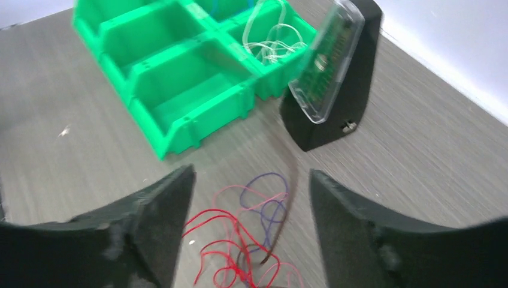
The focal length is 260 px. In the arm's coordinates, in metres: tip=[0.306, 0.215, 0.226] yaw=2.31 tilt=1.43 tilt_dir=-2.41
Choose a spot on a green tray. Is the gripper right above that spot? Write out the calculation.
Green tray: pixel (184, 74)
Spot straight below the gripper: (249, 244)
Offset right in the picture ≈ -0.109 m
Offset up in the picture ≈ 0.251 m
Picture right, in the arm's axes = (cos(yaw), sin(yaw)) = (cos(2.31), sin(2.31)) = (-0.674, 0.739)
Picture up, in the arm's axes = (-sin(yaw), cos(yaw)) = (-0.739, -0.674)
Move = offset right * picture right + offset up * picture up = -0.109 * (-0.674, 0.739) + 0.251 * (-0.739, -0.674) = (-0.112, -0.250) m
Goal = tip + move = (0.306, 0.215) + (-0.112, -0.250) = (0.194, -0.035) m
Distance to move = sqrt((-0.112)^2 + (-0.250)^2) = 0.274 m
Lined up (within 0.02 m)? 0.274 >= 0.02, so no
